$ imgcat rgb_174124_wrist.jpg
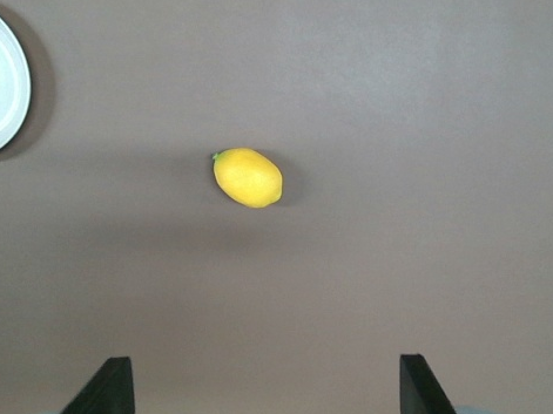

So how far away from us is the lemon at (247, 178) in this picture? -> approx. 0.526 m
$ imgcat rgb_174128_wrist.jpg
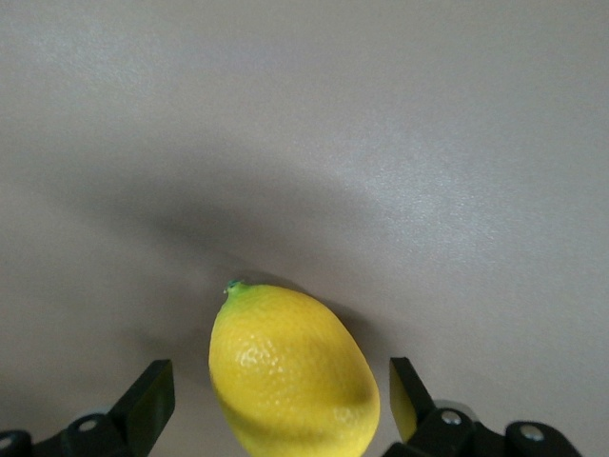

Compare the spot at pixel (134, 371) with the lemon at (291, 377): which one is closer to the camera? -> the lemon at (291, 377)
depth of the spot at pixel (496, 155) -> approx. 0.178 m
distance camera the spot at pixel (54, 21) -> approx. 0.183 m
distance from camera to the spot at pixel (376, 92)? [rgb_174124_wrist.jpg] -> approx. 0.552 m
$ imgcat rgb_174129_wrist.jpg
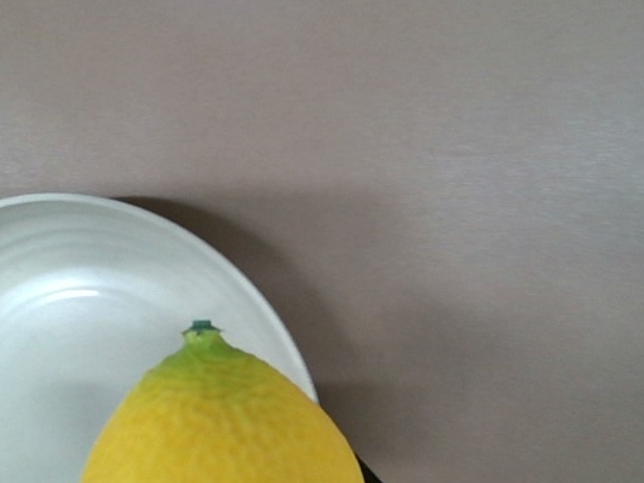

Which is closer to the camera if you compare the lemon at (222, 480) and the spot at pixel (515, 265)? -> the lemon at (222, 480)
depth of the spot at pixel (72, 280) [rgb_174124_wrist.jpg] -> approx. 0.628 m
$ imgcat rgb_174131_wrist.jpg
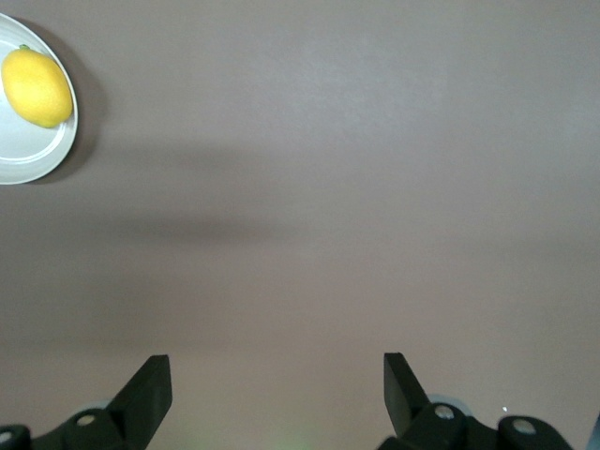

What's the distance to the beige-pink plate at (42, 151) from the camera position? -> approx. 0.456 m
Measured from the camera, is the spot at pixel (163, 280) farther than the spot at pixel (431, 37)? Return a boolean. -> true
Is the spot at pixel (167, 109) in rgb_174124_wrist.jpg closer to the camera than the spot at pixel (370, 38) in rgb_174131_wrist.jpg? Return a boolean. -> false
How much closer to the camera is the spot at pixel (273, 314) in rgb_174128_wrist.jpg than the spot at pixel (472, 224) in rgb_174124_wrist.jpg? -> 0.433 m
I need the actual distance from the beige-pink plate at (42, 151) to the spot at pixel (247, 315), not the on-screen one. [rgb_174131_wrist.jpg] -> approx. 0.353 m
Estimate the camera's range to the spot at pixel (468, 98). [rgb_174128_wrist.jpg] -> approx. 0.176 m
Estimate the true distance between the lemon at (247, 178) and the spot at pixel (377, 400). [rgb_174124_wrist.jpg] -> approx. 0.380 m
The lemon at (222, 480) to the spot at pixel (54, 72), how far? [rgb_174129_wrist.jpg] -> approx. 0.190 m
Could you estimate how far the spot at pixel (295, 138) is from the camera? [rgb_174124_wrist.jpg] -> approx. 0.571 m
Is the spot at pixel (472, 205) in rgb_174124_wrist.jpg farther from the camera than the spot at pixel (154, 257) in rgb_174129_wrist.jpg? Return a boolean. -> true
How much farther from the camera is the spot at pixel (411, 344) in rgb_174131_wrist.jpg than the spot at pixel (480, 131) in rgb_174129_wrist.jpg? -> 0.381 m
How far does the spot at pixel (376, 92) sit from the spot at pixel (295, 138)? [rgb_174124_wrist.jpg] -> approx. 0.116 m
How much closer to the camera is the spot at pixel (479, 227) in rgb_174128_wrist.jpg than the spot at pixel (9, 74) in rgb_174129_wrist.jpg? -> 0.039 m
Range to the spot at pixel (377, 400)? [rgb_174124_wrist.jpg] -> approx. 0.651 m
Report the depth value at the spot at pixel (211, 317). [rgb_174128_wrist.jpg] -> approx. 0.195 m
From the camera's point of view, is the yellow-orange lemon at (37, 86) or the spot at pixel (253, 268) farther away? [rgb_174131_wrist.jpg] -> the spot at pixel (253, 268)
